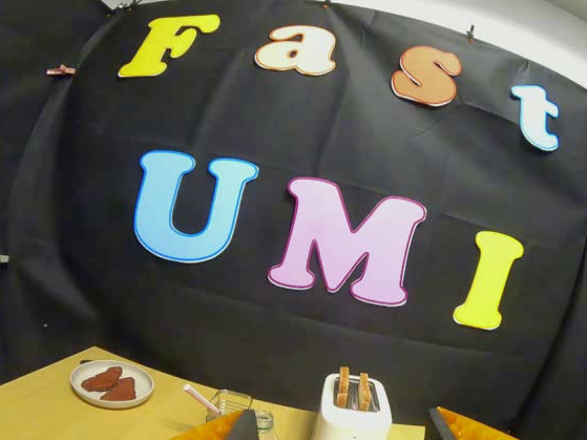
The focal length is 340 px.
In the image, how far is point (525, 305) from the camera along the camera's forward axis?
0.766 m

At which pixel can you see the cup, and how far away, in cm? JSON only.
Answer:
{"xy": [230, 403], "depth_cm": 57.2}

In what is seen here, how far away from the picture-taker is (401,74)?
34.11 inches

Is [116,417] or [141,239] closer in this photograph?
[116,417]

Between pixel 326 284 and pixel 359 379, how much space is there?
0.290 metres

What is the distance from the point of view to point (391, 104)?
0.856m

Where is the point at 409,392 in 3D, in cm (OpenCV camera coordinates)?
(29.4, 51.4, 75.7)

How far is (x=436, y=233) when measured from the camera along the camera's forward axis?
0.807m

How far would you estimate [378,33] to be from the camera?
884 millimetres

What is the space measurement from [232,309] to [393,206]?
1.614ft

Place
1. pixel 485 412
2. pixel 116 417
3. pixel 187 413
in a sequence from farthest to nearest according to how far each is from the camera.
1. pixel 485 412
2. pixel 187 413
3. pixel 116 417

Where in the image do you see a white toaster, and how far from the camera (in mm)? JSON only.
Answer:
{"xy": [350, 436], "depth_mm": 425}

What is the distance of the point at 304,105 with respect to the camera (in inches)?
34.16

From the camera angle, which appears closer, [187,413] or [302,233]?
[187,413]

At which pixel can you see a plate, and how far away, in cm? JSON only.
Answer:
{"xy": [111, 384], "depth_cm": 62.2}

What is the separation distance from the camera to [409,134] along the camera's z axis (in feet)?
2.764

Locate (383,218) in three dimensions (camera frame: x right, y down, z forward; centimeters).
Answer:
(21.7, -0.6, 81.6)

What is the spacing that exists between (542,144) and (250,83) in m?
0.867

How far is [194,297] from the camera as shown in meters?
0.834

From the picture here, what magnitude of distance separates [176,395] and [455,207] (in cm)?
87.7
